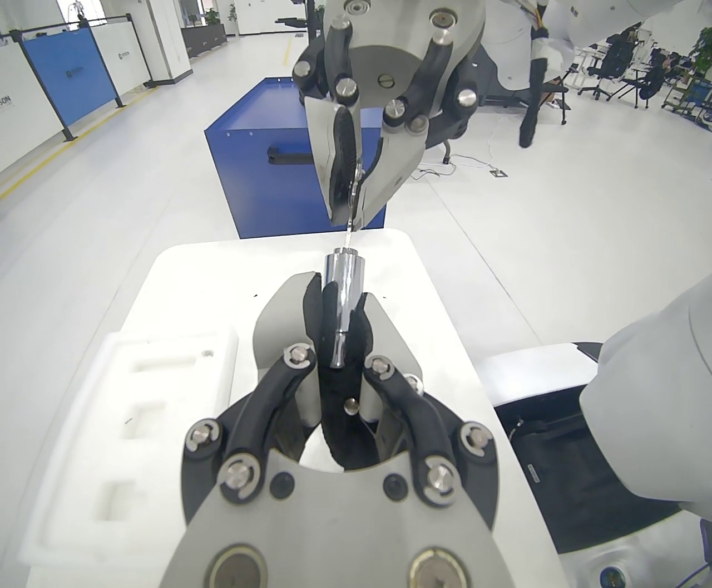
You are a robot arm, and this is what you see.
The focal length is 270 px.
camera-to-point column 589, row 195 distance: 2.01 metres
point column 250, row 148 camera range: 0.57 metres
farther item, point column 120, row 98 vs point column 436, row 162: point column 120, row 98
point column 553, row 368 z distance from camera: 0.66 metres
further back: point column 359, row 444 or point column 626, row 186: point column 626, row 186
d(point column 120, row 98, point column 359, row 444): 5.94 metres
